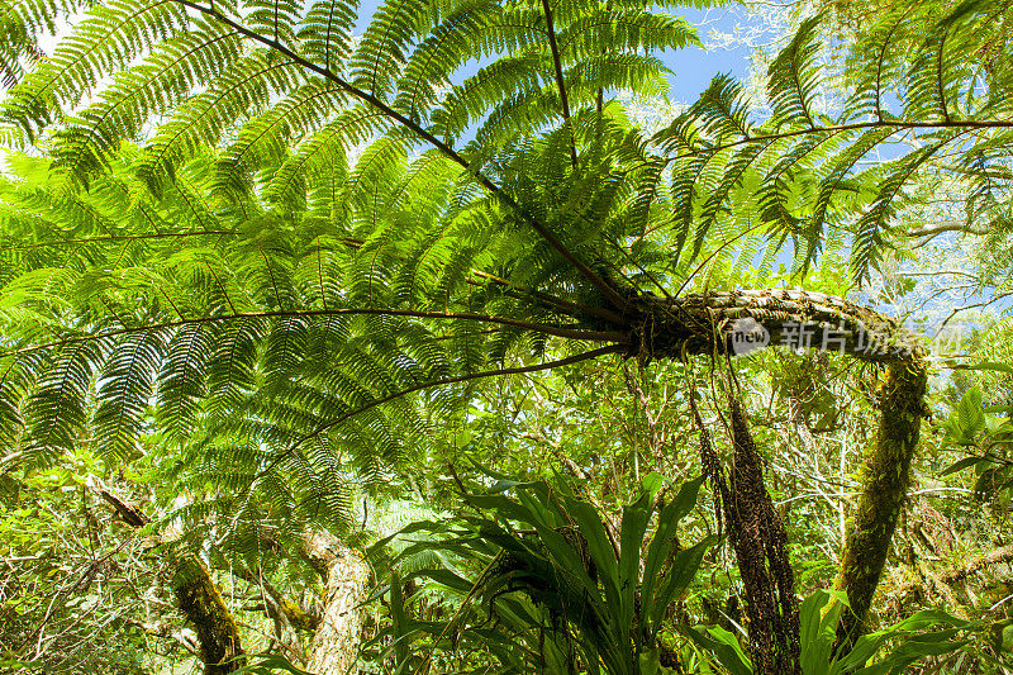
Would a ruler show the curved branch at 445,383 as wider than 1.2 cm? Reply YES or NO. YES
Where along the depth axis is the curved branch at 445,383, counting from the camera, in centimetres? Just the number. 225
